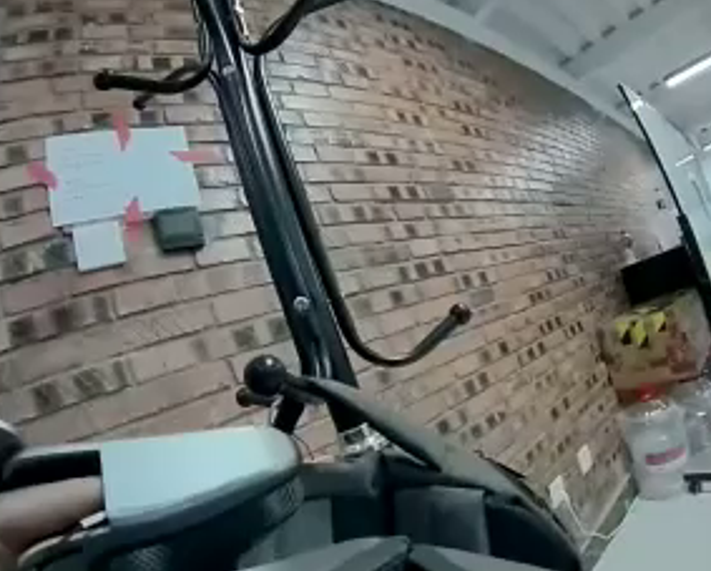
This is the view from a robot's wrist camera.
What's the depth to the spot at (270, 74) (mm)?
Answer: 1004 mm.
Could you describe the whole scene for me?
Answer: A tilted view looks along a brick wall, with a black hooked stand rising through the middle and dark fabric at the bottom. Papers are fixed to the wall on the left with reddish tape. On the right are a cardboard box with yellow and black markings, clear plastic bottles and part of a white surface, under a pale ceiling with a strip light.
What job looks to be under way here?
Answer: It looks like a dark fabric item, possibly a bag, is being hung on or taken off the stand.
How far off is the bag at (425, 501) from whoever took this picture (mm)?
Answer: 180 mm.
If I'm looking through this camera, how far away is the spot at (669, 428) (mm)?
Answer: 1144 mm.
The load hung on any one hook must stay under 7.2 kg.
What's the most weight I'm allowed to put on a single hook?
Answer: The load on any one hook must stay under 7.2 kg.
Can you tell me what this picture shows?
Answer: It shows a black coat stand with curved, ball-tipped hooks and a dark fabric item hanging low on it, in front of a brick wall.
